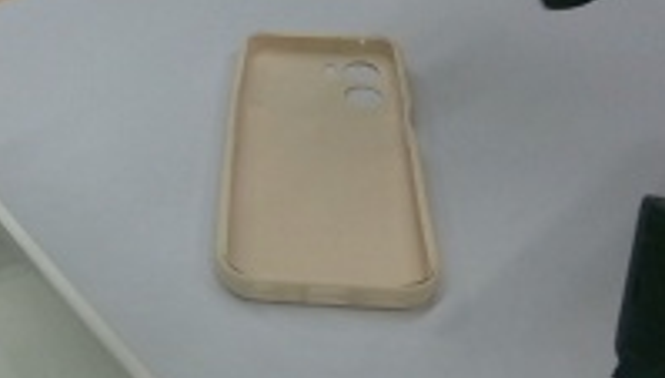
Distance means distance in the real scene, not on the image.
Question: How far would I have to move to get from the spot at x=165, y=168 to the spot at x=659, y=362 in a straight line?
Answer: Somewhere around 24.4 centimeters.

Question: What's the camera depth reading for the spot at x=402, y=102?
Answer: 35.2 centimeters.

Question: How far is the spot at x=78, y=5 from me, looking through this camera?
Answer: Approximately 40.6 centimeters.

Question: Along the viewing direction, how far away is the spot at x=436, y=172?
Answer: 32.6 centimeters or so.

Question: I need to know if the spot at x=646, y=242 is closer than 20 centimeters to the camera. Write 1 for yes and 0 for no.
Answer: 1

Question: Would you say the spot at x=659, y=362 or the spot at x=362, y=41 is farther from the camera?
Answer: That would be the spot at x=362, y=41.

